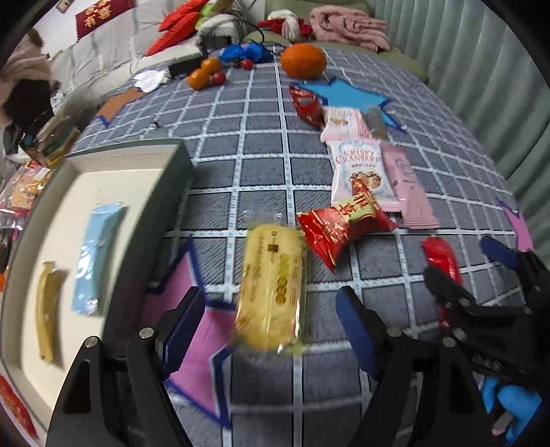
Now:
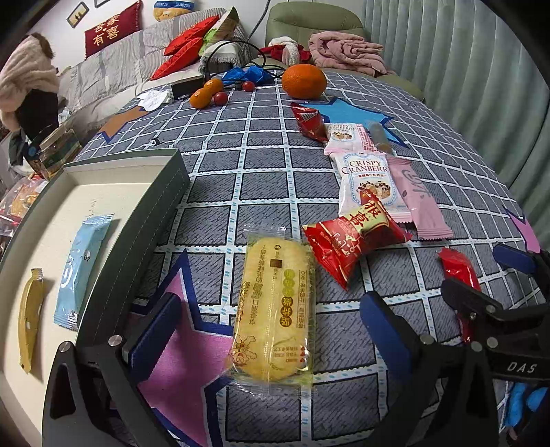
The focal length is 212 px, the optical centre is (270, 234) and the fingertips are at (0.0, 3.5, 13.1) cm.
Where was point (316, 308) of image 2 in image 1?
[307, 288]
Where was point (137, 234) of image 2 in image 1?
[149, 224]
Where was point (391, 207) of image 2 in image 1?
[380, 197]
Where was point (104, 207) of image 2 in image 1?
[111, 196]
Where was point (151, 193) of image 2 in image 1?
[158, 184]
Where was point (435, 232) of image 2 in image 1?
[421, 222]
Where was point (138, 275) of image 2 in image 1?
[150, 260]
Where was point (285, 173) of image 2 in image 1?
[282, 159]
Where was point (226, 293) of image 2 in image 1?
[228, 274]
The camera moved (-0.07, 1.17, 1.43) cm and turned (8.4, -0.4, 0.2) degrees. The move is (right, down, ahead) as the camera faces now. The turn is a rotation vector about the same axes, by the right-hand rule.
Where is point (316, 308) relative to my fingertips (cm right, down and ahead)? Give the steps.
Same point in image 1: (307, 288)
Lens distortion: too large to triangulate
Depth ≈ 10.9 cm
Right of the camera ≈ 2.5 cm
Down from the camera ≈ 4.0 cm
From the fingertips = (right, down, depth) - fingertips = (2.5, 4.0, 10.9) - (0.0, 3.5, 13.1) = (2.5, 0.5, -2.2) cm
If I closed now, would that point be between the fingertips? maybe
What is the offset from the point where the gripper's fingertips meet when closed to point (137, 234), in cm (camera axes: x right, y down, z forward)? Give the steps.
Same point in image 1: (149, 224)
Lens distortion: too large to triangulate
Depth ≈ 11.1 cm
Right of the camera ≈ -8.1 cm
Down from the camera ≈ 0.0 cm
From the fingertips = (right, down, depth) - fingertips = (-8.1, 0.0, 11.1) - (0.0, 3.5, 13.1) = (-8.1, -3.5, -2.0) cm
If I closed now, would that point be between the fingertips? no
